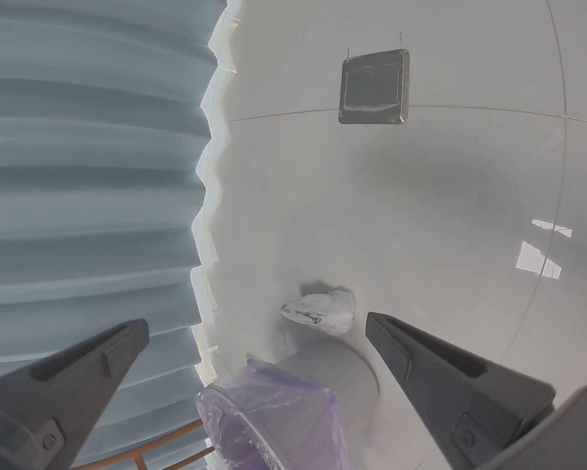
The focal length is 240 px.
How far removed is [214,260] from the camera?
73.5 centimetres

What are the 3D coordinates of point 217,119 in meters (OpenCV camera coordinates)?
(-0.221, -0.340, 0.626)

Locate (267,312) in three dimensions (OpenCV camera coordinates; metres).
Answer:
(-0.063, 0.194, 0.583)

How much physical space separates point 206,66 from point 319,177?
485 mm

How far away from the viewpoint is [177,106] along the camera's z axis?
1.826 feet

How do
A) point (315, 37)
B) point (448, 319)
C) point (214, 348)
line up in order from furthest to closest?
point (214, 348) → point (315, 37) → point (448, 319)

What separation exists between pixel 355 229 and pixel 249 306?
14.97 inches

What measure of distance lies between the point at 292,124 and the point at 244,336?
581 millimetres

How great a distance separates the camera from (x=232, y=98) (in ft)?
1.893

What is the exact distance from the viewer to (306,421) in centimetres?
24.8

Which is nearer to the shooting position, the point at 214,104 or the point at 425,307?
the point at 425,307

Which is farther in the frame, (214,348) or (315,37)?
(214,348)

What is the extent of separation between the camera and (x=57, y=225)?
41.0 centimetres

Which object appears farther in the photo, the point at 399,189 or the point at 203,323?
the point at 203,323

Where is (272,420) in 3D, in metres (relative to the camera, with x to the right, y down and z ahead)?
(-0.018, 0.219, 0.243)

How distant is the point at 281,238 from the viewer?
0.518 m

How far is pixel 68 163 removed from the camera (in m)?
0.388

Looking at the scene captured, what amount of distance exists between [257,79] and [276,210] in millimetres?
327

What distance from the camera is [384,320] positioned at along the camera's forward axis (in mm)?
93

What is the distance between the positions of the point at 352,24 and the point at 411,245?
1.254 feet

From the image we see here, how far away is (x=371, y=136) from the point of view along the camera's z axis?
13.75 inches

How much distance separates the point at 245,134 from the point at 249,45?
0.249 m

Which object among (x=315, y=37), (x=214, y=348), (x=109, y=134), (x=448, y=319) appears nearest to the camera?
(x=448, y=319)
